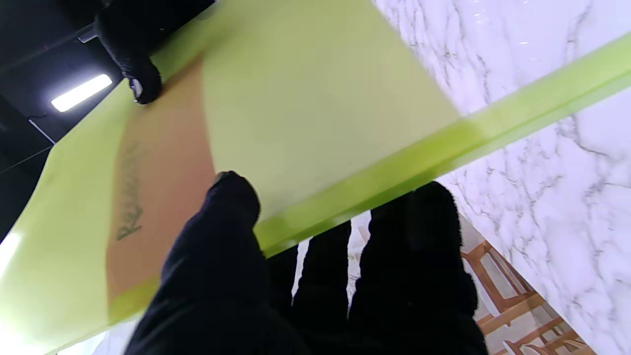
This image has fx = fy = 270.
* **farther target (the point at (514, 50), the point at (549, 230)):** The point at (549, 230).
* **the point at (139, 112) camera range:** 20.7 cm.
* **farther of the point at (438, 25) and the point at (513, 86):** The point at (438, 25).
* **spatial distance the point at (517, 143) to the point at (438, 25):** 18.2 cm.
